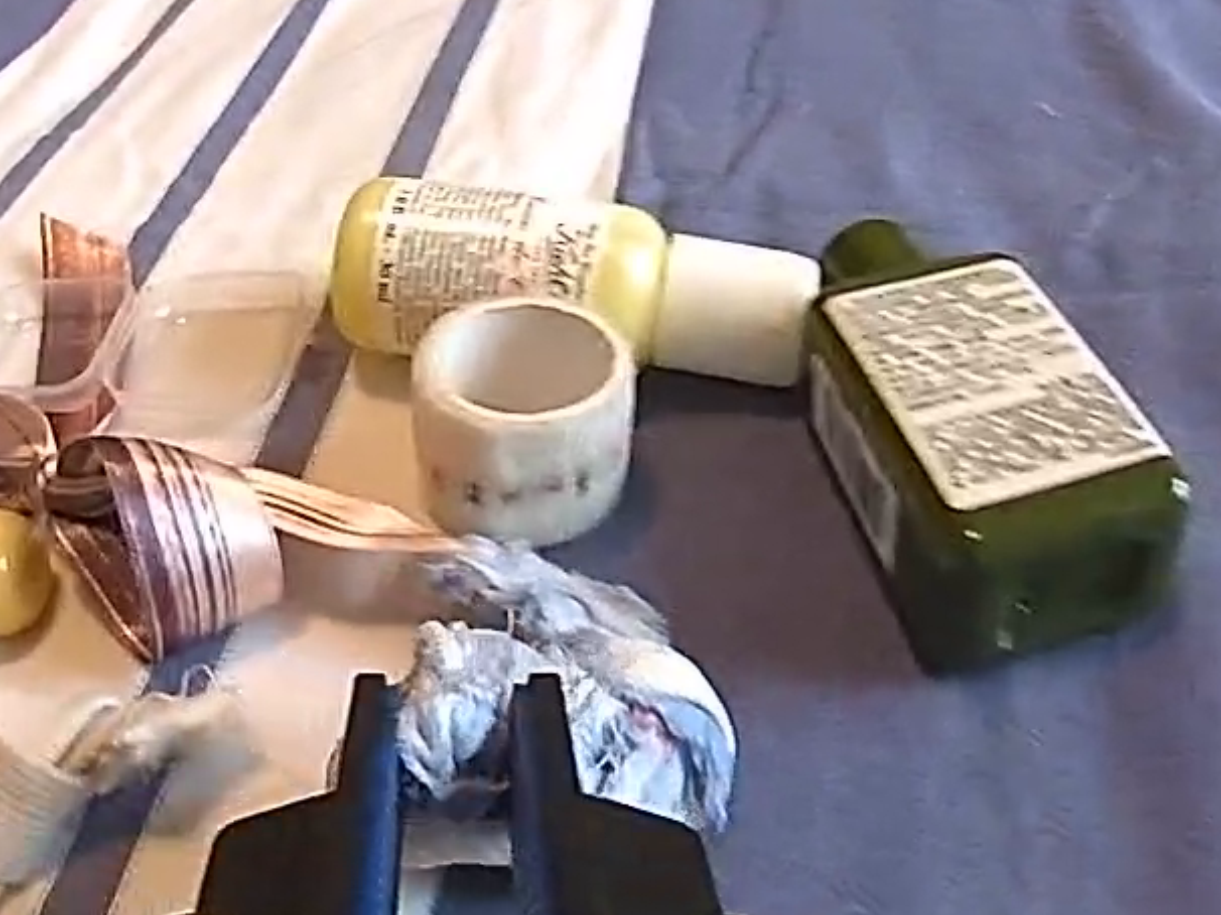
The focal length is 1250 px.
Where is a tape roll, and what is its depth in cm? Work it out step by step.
Position in the image: (516, 387)
Opposite edges: (414, 422), (631, 422)
Apparent size = 631 - 414 = 217 px
Physical size ≈ 3.3 cm
Distance from the camera = focal length * physical size / apparent size = 1250 * 3.3 / 217 = 19.0 cm
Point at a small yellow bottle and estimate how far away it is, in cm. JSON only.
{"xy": [696, 305], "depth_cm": 20.4}
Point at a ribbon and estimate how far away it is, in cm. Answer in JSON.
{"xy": [158, 533], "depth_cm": 17.4}
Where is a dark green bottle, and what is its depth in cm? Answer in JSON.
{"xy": [1020, 504], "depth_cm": 15.0}
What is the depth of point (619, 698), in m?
0.137
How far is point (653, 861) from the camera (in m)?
0.093
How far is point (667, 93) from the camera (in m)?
0.285
